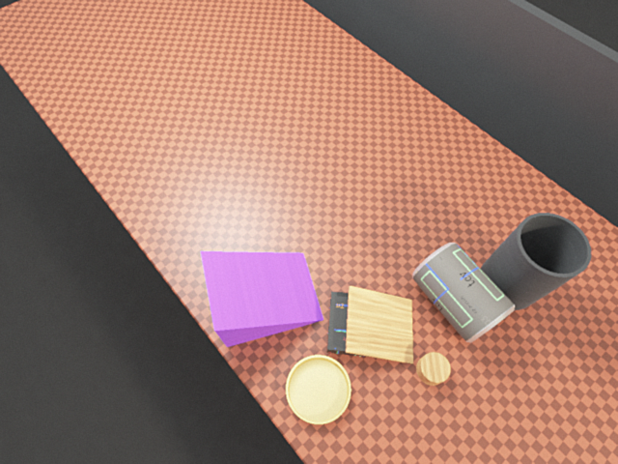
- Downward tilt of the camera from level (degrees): 62
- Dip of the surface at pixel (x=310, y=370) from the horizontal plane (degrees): 0
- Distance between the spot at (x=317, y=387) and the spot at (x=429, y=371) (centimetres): 13.7
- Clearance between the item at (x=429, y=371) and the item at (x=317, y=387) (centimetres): 8.7
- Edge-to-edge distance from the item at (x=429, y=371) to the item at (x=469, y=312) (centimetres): 3.3
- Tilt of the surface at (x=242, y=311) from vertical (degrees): 58
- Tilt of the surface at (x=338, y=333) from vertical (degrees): 90
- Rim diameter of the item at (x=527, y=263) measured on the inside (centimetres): 7.4
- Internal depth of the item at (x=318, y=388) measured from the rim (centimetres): 1.0
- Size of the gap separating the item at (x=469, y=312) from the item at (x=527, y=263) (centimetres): 0.4
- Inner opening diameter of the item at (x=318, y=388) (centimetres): 7.4
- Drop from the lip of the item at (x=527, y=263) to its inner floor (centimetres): 11.6
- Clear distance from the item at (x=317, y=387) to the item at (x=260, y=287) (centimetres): 4.3
